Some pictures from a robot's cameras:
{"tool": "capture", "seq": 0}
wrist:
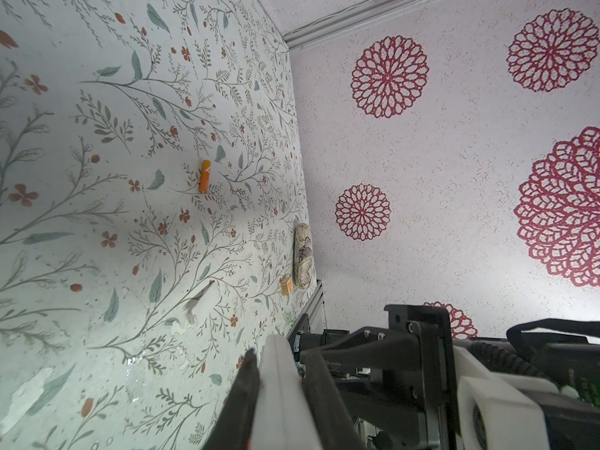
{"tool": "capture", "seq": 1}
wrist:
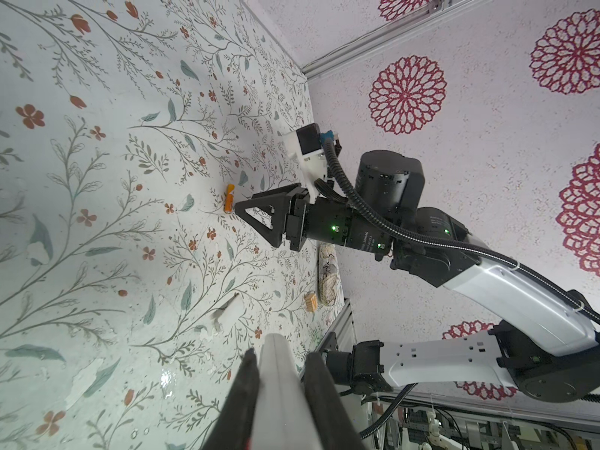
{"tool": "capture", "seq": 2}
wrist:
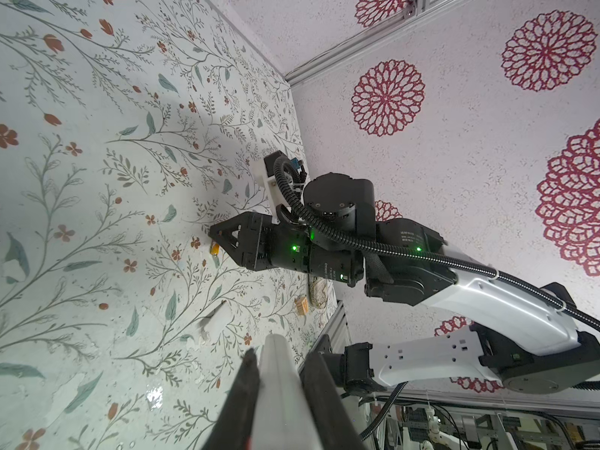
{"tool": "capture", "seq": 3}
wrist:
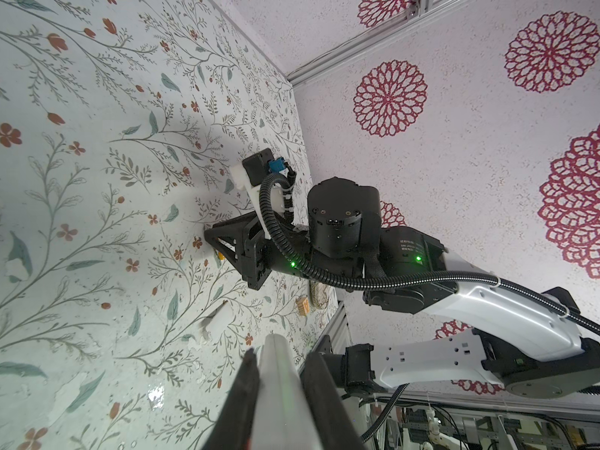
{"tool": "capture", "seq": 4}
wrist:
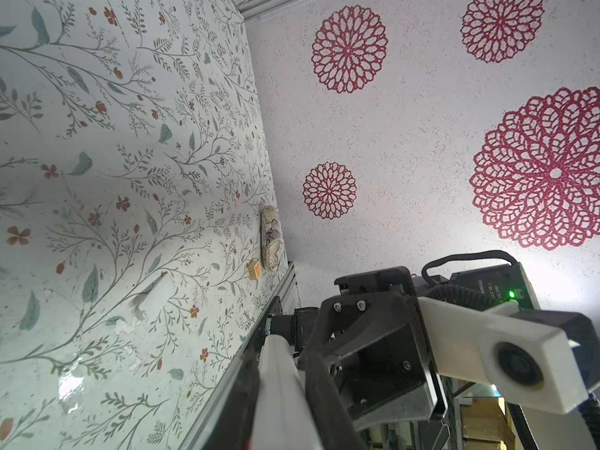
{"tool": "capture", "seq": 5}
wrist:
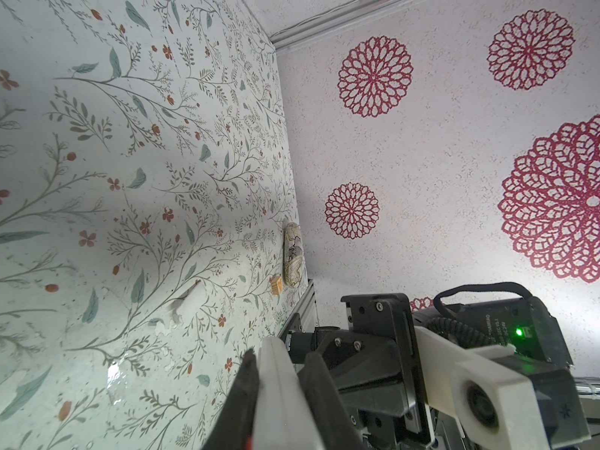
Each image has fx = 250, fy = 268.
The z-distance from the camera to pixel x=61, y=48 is 0.196 m.
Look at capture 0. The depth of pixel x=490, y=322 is 0.758 m.
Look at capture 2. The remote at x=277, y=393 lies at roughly 0.070 m from the camera.
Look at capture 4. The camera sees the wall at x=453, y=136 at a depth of 0.716 m.
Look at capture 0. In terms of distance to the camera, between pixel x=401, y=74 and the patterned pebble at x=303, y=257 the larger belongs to pixel x=401, y=74.
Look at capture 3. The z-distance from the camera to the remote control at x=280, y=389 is 0.071 m.
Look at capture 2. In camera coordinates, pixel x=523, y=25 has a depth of 0.654 m.
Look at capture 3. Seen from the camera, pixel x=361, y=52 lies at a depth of 0.787 m.
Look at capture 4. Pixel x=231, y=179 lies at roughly 0.507 m from the camera.
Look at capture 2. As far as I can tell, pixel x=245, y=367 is 0.080 m from the camera.
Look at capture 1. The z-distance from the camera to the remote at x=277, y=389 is 0.074 m.
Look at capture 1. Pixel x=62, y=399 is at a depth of 0.174 m.
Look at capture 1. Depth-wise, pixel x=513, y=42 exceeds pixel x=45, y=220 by 0.484 m.
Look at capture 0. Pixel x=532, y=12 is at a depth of 0.638 m.
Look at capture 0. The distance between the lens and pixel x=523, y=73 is 0.661 m.
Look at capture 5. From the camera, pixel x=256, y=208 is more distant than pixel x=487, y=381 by 0.386 m.
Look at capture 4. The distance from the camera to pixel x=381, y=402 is 0.158 m.
